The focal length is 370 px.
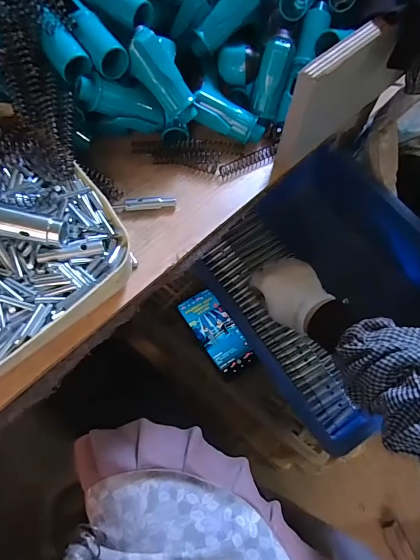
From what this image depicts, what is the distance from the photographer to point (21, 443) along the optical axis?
75.2cm

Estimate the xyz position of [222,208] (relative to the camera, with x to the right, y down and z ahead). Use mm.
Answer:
(12, -73, 381)

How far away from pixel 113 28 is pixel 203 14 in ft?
0.336

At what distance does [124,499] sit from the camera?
1.356ft

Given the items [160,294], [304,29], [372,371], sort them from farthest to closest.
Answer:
[160,294] → [304,29] → [372,371]

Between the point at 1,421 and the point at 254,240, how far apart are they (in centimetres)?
44.6

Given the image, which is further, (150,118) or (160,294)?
(160,294)

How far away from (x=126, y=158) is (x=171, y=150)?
1.97 inches

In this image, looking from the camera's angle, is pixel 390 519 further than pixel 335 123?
Yes

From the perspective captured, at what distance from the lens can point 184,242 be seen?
361 mm

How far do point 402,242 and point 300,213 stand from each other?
0.636 ft

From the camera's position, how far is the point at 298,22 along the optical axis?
0.403 metres

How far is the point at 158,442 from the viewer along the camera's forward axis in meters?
0.426

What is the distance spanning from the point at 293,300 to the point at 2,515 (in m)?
0.698

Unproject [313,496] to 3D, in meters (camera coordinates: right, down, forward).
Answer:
(0.214, 0.445, 0.767)

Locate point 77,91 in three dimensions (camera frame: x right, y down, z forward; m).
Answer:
(-0.119, -0.168, 0.332)

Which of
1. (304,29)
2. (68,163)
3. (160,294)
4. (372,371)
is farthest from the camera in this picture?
(160,294)

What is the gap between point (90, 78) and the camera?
0.342 meters

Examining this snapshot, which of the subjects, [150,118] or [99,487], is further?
[99,487]

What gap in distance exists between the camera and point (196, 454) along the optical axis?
0.422m

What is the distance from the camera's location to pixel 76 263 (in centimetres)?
29.2

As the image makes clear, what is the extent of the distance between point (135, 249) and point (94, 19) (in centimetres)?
21.5

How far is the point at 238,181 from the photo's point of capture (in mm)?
398
